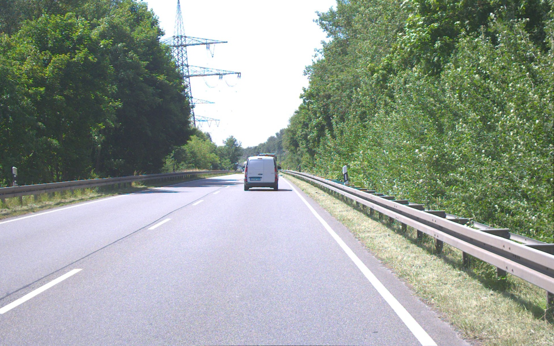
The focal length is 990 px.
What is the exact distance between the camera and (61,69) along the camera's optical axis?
46.3 m

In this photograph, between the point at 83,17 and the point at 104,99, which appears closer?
the point at 104,99

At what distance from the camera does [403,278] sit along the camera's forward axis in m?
12.5

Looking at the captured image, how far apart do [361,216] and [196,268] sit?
11.7 meters

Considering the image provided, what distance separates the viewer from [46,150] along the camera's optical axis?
43050 millimetres

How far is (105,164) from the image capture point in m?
62.8

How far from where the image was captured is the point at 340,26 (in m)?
70.7

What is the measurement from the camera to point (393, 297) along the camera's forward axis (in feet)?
35.6

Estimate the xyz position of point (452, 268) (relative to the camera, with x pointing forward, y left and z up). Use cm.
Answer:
(1308, -234, -130)

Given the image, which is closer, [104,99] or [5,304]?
[5,304]

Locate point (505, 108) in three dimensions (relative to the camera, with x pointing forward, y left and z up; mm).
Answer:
(20455, -4760, 1258)

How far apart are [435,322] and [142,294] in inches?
142

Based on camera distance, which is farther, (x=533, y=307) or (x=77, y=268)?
(x=77, y=268)

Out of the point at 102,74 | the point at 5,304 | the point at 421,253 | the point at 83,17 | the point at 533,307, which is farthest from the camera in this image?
the point at 83,17

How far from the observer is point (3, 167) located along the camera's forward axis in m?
42.6

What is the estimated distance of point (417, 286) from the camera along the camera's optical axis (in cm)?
1172

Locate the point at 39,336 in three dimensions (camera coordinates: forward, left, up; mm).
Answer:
(8483, 2020, -1420)

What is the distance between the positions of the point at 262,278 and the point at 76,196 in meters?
25.5

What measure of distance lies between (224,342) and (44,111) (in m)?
38.6

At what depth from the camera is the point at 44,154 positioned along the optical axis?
4569 centimetres

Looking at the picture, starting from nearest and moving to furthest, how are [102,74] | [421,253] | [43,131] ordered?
[421,253] → [43,131] → [102,74]

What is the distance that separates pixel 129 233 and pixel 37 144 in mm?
24345

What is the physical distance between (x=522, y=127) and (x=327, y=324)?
907cm
